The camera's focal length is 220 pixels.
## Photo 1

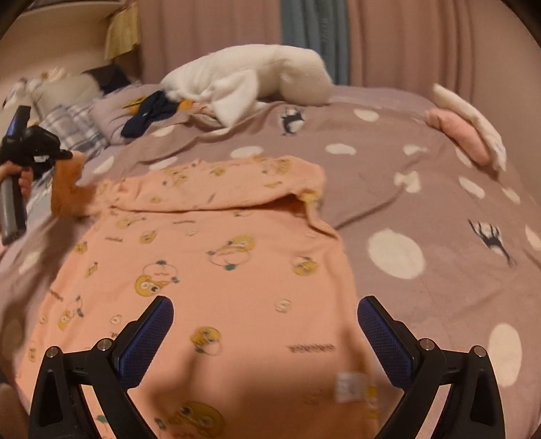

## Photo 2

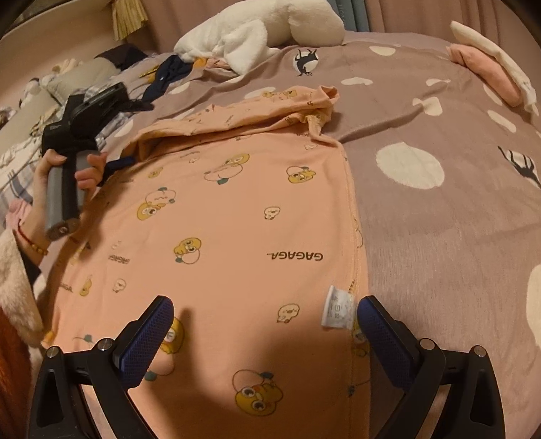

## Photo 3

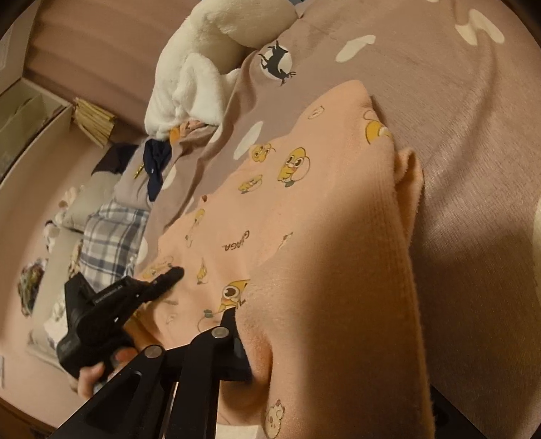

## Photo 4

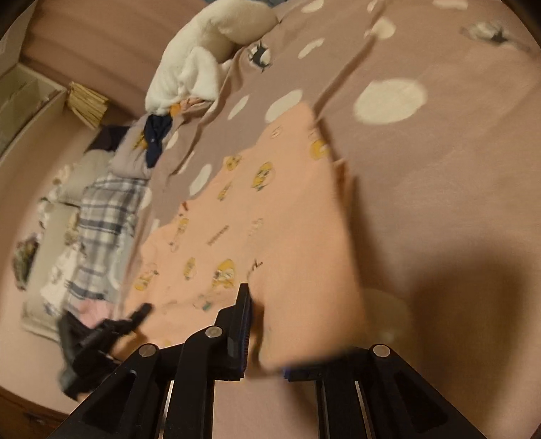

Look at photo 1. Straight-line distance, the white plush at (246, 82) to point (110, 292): 0.530 meters.
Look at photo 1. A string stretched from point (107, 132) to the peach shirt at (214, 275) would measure 0.844 meters.
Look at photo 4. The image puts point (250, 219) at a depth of 0.162 meters.
